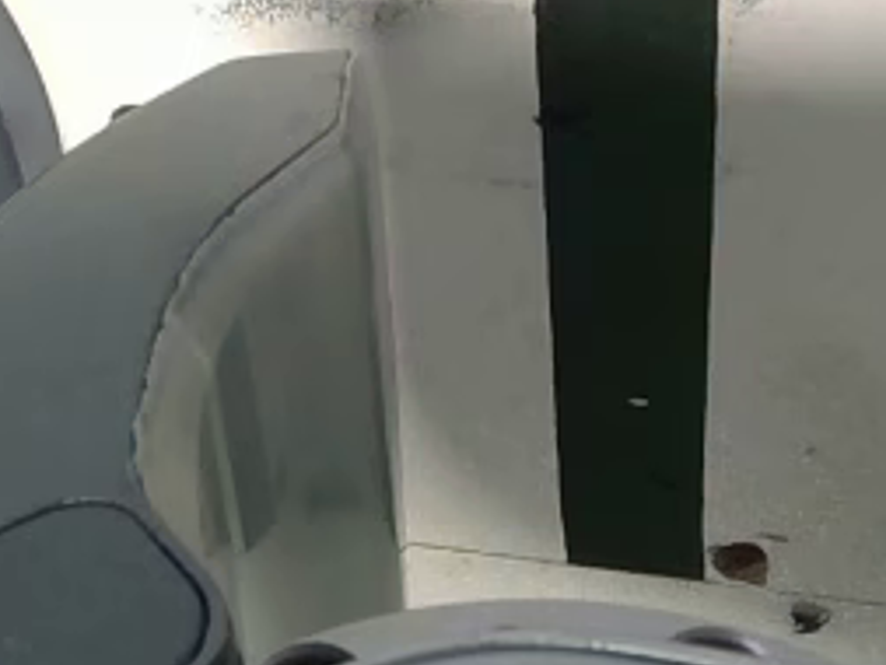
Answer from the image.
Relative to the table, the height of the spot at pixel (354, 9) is 0.0 centimeters.
